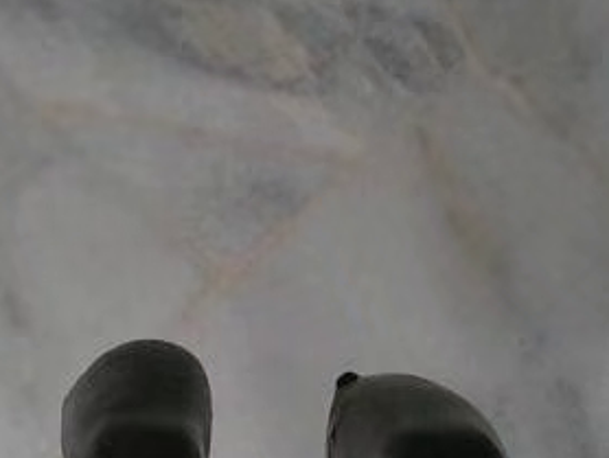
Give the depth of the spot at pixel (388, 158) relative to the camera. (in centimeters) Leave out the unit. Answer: 68.0
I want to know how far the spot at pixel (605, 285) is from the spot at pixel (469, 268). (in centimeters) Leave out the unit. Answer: 9.6
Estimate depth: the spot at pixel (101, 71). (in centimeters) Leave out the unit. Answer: 68.8
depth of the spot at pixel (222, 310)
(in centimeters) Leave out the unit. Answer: 66.0
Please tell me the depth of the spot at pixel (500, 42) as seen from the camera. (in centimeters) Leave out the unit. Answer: 69.7
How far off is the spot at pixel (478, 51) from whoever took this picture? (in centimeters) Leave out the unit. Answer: 69.5
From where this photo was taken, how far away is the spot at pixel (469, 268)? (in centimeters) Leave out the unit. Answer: 66.9
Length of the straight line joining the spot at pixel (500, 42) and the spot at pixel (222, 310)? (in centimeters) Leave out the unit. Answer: 28.7
